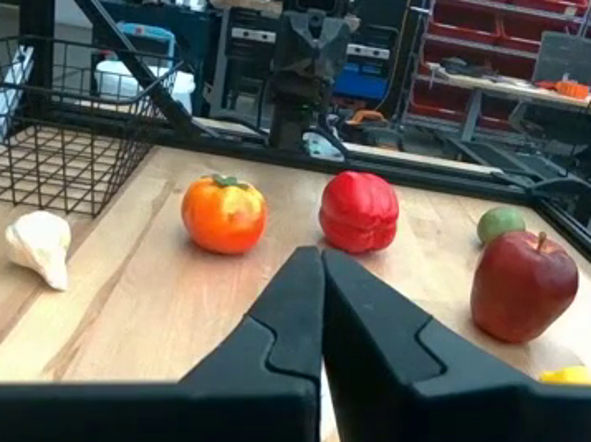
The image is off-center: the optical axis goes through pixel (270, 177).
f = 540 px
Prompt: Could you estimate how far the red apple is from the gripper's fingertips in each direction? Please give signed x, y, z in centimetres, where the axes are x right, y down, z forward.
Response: (17.9, 6.1, 29.1)

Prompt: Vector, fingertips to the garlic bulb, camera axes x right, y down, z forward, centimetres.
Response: (-18.6, 2.3, 29.5)

